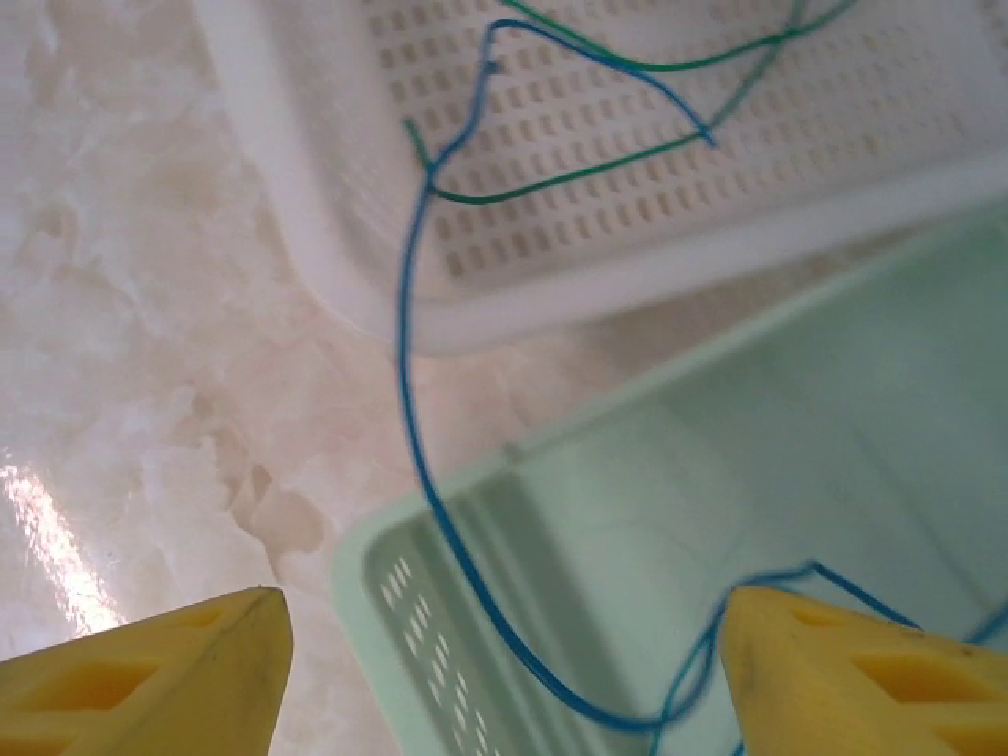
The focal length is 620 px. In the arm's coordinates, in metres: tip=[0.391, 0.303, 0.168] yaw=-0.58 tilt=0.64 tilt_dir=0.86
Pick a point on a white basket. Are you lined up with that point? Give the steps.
White basket: pixel (873, 129)
Spot straight below the gripper: (468, 545)
Gap right in the picture ≈ 0.184 m
Gap up in the picture ≈ 0.181 m
Picture right, in the arm's axes = (cos(yaw), sin(yaw)) = (cos(-0.58), sin(-0.58)) = (0.836, -0.548)
Picture up, in the arm's axes = (-sin(yaw), cos(yaw)) = (0.548, 0.836)
Move = gap right × picture right + gap up × picture up = 0.184 × (0.836, -0.548) + 0.181 × (0.548, 0.836) = (0.253, 0.050) m
New position = tip + move = (0.391, 0.303) + (0.253, 0.050) = (0.644, 0.353) m
Length of the move = √(0.253² + 0.050²) = 0.258 m
Lined up (within 0.02 m)? 0.258 ≥ 0.02, so no
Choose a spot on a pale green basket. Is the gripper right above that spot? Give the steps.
Pale green basket: pixel (835, 432)
Spot straight below the gripper: (468, 545)
Gap right in the picture ≈ 0.157 m
Gap up in the picture ≈ 0.044 m
Picture right, in the arm's axes = (cos(yaw), sin(yaw)) = (cos(-0.58), sin(-0.58)) = (0.836, -0.548)
Picture up, in the arm's axes = (-sin(yaw), cos(yaw)) = (0.548, 0.836)
Move = gap right × picture right + gap up × picture up = 0.157 × (0.836, -0.548) + 0.044 × (0.548, 0.836) = (0.155, -0.049) m
New position = tip + move = (0.391, 0.303) + (0.155, -0.049) = (0.546, 0.254) m
Length of the move = √(0.155² + (-0.049)²) = 0.163 m
Lined up (within 0.02 m)? 0.163 ≥ 0.02, so no
